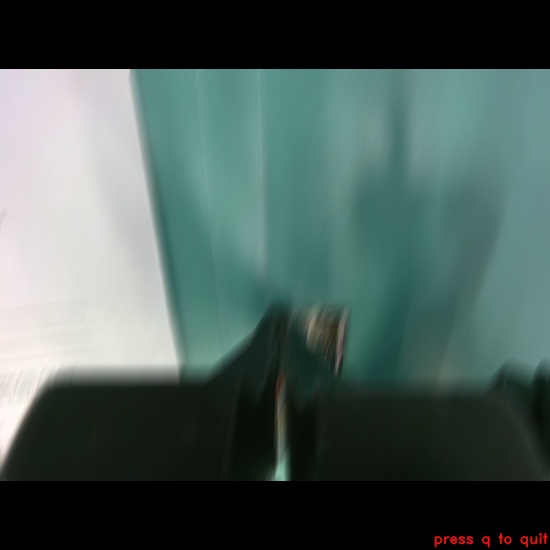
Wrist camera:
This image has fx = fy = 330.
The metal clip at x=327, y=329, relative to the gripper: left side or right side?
right
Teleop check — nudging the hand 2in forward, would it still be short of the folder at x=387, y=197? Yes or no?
no
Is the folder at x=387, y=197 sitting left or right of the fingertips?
right
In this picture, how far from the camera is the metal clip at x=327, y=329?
6.0in
